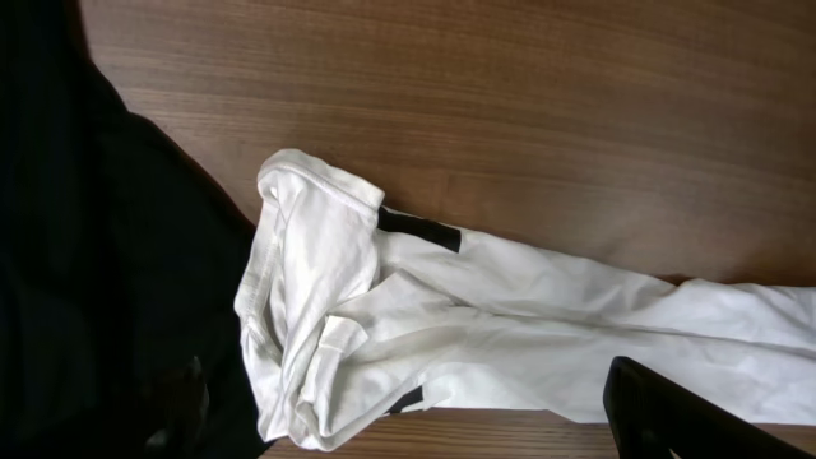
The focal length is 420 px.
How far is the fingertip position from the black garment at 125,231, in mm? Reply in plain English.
Straight-line range from the fingertips to the black garment at 125,231: 292 mm.

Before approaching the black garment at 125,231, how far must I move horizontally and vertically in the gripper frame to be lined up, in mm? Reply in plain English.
The in-plane displacement from the gripper axis to the black garment at 125,231 amounts to 206 mm left and 60 mm down.

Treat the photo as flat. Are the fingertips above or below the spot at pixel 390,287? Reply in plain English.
The fingertips appear below the spot at pixel 390,287 in the photo.

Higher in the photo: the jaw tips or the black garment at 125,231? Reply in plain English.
The black garment at 125,231 is higher in the photo.

